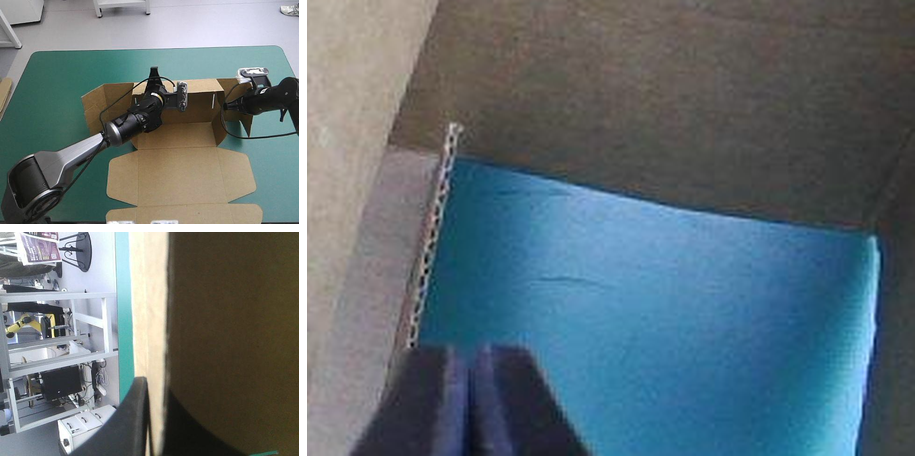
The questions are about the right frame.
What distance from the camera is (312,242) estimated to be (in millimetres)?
178

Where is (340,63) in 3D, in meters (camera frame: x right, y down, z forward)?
(-0.042, -0.026, 0.174)

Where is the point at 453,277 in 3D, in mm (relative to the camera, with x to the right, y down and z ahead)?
(-40, 13, 287)

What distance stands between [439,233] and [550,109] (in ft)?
0.15

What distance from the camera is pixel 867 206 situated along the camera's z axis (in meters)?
0.28

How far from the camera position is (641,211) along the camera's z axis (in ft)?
0.94

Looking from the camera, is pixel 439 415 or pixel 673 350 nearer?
pixel 439 415

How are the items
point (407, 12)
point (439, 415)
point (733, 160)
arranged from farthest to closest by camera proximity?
point (733, 160) → point (407, 12) → point (439, 415)

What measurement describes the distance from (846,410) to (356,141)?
0.15 meters

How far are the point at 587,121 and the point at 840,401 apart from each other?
0.09 metres

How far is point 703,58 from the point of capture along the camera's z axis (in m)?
0.24

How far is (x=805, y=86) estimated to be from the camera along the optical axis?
0.25 meters

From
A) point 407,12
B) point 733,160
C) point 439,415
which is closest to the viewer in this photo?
point 439,415

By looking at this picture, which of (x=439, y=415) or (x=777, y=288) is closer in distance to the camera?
(x=439, y=415)

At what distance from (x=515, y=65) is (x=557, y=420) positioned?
0.17 metres

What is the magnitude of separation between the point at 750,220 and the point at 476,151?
0.07 m

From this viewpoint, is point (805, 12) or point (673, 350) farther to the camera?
point (673, 350)

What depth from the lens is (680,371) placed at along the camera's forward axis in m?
0.28

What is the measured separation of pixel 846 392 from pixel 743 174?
0.06 m

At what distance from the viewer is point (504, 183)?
0.29 metres

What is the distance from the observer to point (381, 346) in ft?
0.94

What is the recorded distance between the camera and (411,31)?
8.10 inches

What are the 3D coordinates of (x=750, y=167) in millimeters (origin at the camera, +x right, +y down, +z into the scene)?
(33, -15, 277)
